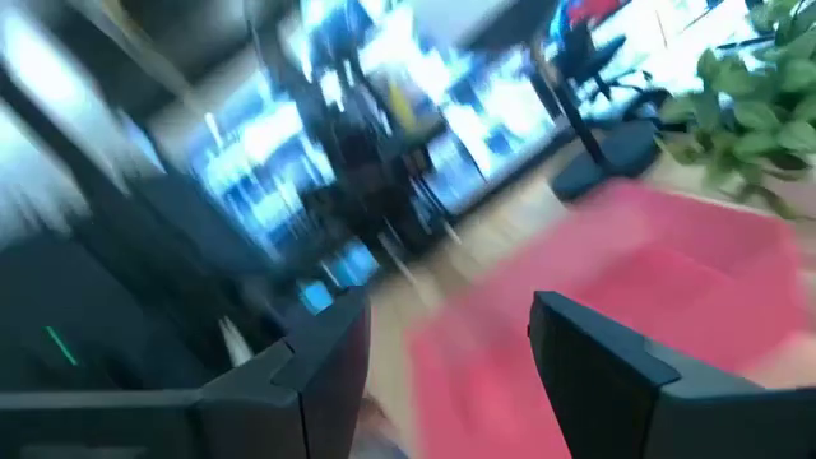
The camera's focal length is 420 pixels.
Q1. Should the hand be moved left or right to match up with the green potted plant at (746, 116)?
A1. Right.

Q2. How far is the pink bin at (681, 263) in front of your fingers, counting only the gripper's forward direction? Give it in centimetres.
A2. 21.9 centimetres.

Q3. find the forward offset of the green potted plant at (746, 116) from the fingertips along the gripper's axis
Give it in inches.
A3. 6.6 inches.

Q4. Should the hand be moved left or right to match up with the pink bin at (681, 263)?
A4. Right.

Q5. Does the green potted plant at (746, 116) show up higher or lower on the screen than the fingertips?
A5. Higher.

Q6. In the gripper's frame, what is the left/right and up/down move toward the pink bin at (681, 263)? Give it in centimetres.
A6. 21.4 centimetres to the right, 9.2 centimetres down.

